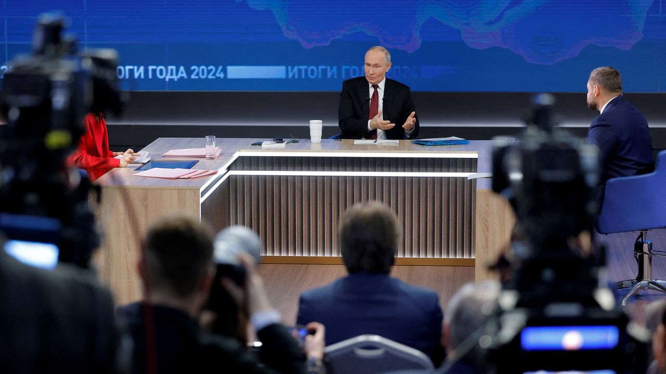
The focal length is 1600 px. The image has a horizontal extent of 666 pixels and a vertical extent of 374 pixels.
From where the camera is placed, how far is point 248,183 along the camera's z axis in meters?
10.1

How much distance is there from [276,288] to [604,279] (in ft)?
21.4

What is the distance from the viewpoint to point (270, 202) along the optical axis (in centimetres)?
1014

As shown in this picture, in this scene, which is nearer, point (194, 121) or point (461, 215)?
point (461, 215)

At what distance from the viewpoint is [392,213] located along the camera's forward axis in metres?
4.92

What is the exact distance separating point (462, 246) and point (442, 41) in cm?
342

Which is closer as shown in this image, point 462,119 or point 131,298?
point 131,298

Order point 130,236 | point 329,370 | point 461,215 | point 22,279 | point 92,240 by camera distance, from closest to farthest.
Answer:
1. point 22,279
2. point 92,240
3. point 329,370
4. point 130,236
5. point 461,215

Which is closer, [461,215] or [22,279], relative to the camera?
[22,279]

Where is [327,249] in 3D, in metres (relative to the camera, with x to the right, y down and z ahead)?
(-0.04, 0.40, 10.20)

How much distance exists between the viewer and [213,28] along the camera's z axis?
1337 centimetres

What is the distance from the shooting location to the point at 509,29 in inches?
508

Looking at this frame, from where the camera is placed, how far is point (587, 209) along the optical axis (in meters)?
2.62

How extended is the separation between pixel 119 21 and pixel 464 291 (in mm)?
10480

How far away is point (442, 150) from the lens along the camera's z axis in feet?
31.5

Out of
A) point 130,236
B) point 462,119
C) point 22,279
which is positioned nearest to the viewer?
point 22,279

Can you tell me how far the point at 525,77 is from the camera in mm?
13055

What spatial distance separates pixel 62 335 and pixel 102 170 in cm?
645

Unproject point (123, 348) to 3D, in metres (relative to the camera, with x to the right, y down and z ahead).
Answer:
(-0.32, 0.24, 2.41)

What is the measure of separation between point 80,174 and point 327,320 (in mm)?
1515

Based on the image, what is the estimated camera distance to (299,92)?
13.3m

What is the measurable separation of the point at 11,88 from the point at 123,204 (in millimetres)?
5392

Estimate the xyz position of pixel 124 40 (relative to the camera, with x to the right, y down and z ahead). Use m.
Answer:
(-1.75, -1.23, 13.50)
